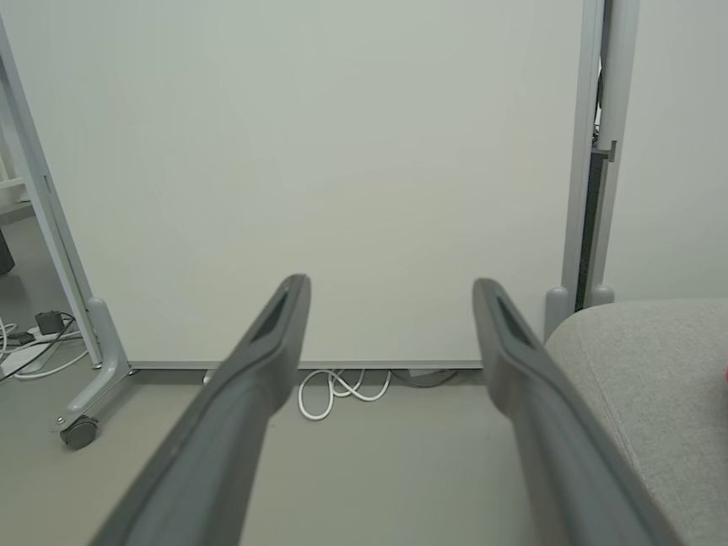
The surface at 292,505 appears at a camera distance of 26.8 inches.
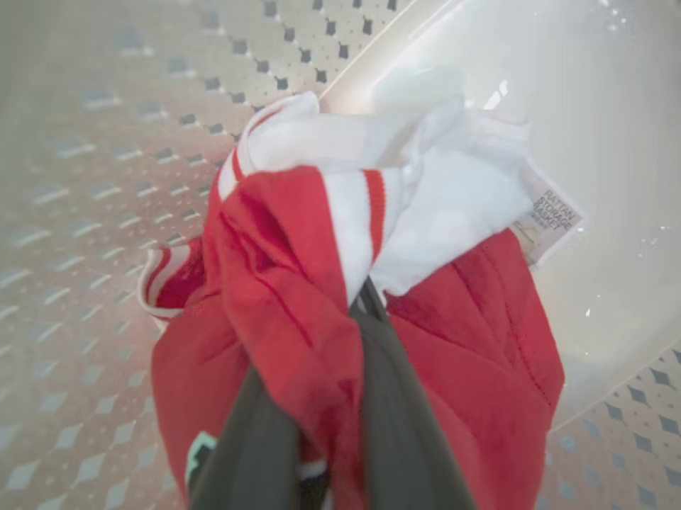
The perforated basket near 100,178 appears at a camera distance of 4.0 inches.
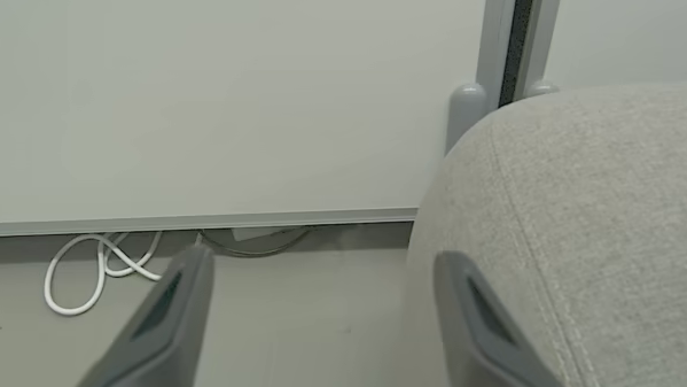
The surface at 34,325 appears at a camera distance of 26.0 inches.
